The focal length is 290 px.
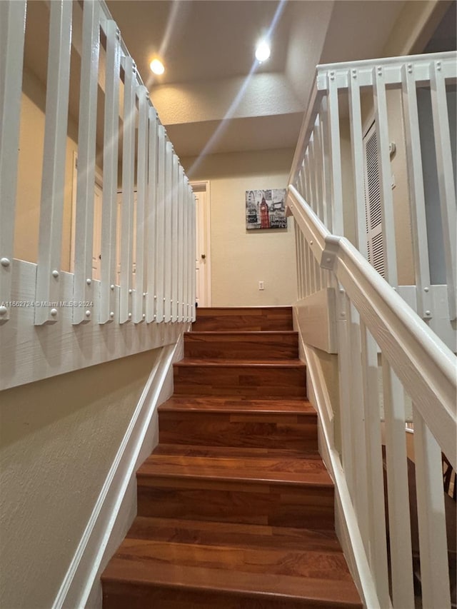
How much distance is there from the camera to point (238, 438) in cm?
153

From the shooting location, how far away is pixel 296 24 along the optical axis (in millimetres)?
2795

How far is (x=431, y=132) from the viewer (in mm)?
2195

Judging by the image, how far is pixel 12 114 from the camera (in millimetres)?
650

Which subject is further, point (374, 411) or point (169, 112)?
point (169, 112)

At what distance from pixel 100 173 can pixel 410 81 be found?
135 inches

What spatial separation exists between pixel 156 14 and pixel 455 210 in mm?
3192

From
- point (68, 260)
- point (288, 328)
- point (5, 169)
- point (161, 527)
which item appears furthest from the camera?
point (68, 260)

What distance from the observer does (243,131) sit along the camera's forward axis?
358 cm

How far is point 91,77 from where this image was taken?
93 centimetres

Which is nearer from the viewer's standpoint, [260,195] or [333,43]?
[333,43]

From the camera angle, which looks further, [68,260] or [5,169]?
[68,260]

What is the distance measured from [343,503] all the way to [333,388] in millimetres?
440

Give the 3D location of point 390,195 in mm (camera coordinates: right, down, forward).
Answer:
(718, -480, 1269)

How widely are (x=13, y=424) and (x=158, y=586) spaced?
79 centimetres

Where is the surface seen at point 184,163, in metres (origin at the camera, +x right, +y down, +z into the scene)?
(-0.63, -2.00, 4.09)

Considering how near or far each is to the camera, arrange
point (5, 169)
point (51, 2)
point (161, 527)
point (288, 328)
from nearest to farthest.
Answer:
point (5, 169)
point (51, 2)
point (161, 527)
point (288, 328)

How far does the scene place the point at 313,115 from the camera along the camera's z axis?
150 cm

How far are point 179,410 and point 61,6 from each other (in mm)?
1613

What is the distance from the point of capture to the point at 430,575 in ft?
2.10

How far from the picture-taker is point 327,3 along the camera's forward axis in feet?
7.56

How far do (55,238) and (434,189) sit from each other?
98.8 inches

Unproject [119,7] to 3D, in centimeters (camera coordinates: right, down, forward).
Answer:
(-99, -271, 262)
